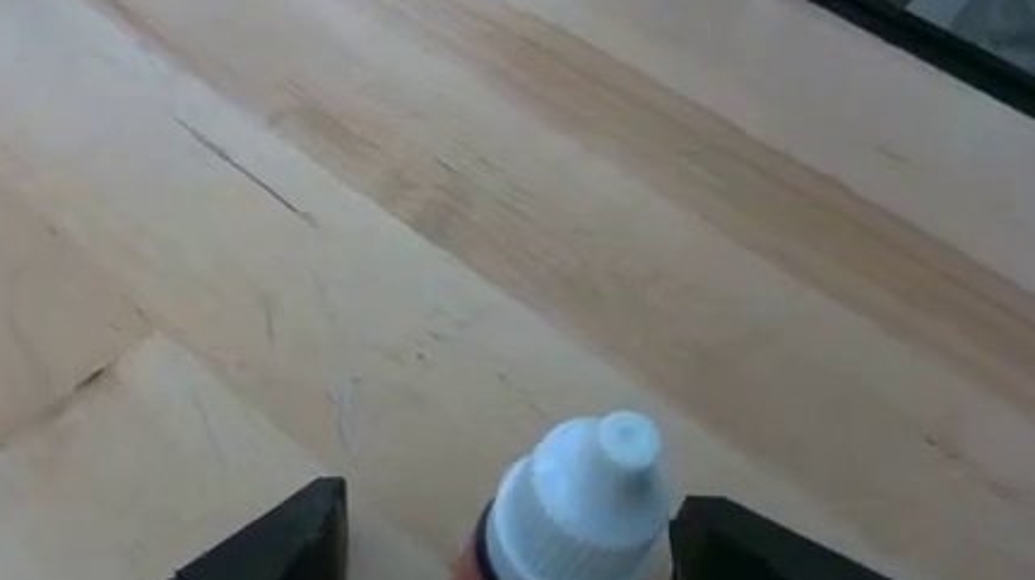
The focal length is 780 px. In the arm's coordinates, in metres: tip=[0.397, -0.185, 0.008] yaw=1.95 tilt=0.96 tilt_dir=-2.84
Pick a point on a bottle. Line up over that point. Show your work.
Bottle: pixel (574, 518)
Going straight down, the gripper lands at: (517, 518)
Error right in the picture ≈ -0.004 m
Error up in the picture ≈ -0.020 m
Picture right, in the arm's axes = (cos(yaw), sin(yaw)) = (cos(1.95), sin(1.95)) = (-0.370, 0.929)
Picture up, in the arm's axes = (-sin(yaw), cos(yaw)) = (-0.929, -0.370)
Move = error right × picture right + error up × picture up = -0.004 × (-0.370, 0.929) + (-0.020) × (-0.929, -0.370) = (0.020, 0.004) m
Target = tip + move = (0.397, -0.185) + (0.020, 0.004) = (0.417, -0.181) m
Length of the move = √(0.020² + 0.004²) = 0.02040 m
Lined up already (within 0.02 m)? 0.02040 ≥ 0.02, so no
